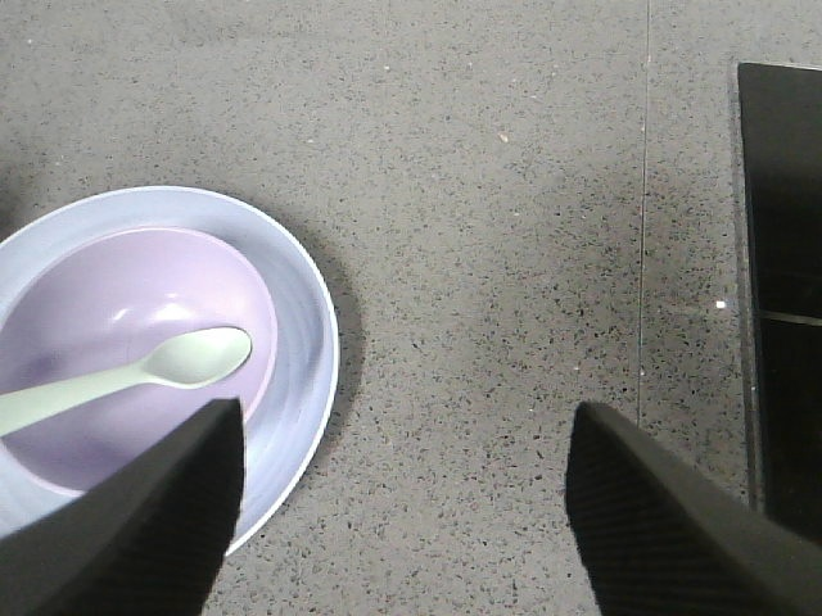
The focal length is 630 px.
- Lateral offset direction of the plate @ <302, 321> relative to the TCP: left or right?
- left
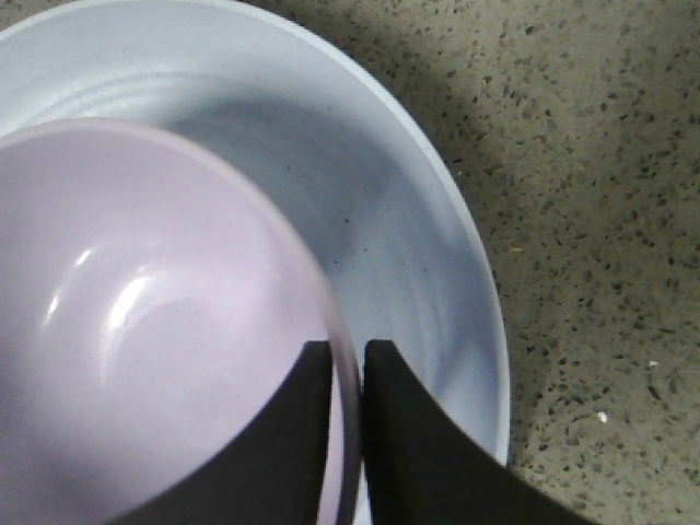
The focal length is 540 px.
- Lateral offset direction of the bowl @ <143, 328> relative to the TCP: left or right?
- left
